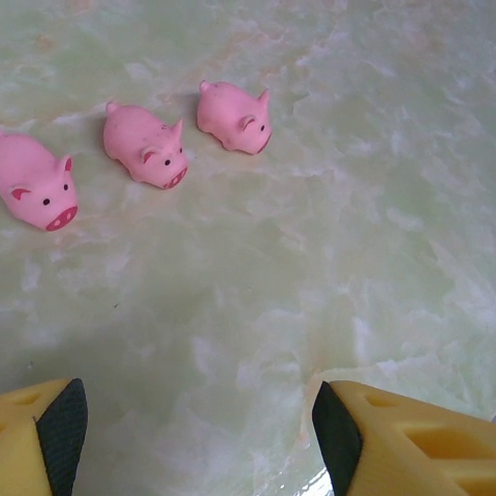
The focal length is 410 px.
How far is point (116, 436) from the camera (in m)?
0.165
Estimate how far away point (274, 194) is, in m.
0.237
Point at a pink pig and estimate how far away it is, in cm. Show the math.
Position in the image: (33, 181)
Edge pixels: (12, 214), (45, 148)
Span in the image = √((45 - 12)² + (214 - 148)²) = 74 px
Physical span ≈ 3.3 cm
Distance = focal length · physical span / span in the image = 410 · 3.3 / 74 = 18.3 cm
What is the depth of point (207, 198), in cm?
22.4
